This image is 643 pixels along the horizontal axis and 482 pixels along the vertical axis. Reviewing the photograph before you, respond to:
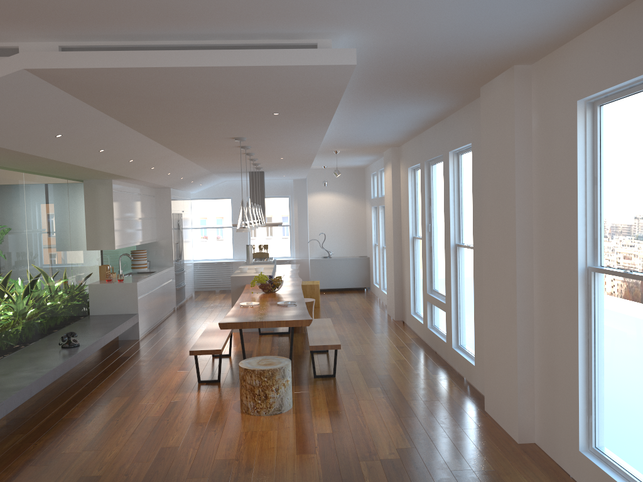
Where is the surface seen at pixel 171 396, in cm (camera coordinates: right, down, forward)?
(-143, 149, 531)

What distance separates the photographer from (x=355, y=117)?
5820 mm

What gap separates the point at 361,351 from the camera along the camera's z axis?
684 cm

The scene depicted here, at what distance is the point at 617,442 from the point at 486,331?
1.55 metres

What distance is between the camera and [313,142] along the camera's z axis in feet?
21.0

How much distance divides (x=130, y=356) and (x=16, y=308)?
157 cm

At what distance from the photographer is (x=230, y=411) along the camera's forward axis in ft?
16.0

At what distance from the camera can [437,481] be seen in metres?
3.51

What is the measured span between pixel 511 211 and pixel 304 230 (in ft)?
29.9

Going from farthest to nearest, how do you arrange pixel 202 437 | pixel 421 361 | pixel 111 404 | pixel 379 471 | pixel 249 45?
pixel 421 361 > pixel 111 404 > pixel 202 437 > pixel 379 471 > pixel 249 45

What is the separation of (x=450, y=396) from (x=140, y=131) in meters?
3.78

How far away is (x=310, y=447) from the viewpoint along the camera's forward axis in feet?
13.4

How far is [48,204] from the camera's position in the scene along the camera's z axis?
6630 mm

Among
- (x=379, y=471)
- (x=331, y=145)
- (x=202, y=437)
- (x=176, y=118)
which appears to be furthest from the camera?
(x=331, y=145)

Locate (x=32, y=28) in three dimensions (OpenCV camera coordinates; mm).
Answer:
(-1500, -1105, 2895)

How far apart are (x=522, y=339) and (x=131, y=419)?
3252 mm

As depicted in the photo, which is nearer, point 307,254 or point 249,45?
point 249,45

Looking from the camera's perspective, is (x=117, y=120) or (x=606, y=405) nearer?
(x=606, y=405)

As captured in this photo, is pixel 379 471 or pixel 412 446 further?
pixel 412 446

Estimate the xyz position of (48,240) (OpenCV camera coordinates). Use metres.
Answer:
(-3.23, -0.01, 6.60)

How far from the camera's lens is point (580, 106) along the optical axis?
3.32m

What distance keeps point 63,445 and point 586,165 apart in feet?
13.7

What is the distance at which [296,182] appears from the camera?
12.9 metres
